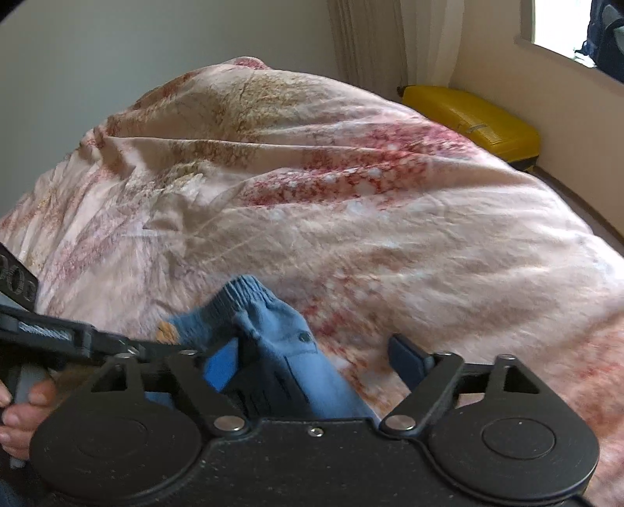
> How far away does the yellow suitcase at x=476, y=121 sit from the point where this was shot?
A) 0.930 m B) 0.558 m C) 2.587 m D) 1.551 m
A)
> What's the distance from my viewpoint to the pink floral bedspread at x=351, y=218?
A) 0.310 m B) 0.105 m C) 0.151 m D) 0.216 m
D)
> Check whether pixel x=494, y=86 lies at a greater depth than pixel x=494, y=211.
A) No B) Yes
B)
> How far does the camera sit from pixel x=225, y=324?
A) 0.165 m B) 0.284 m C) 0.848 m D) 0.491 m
A)
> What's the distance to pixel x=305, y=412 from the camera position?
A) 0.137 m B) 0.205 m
A)
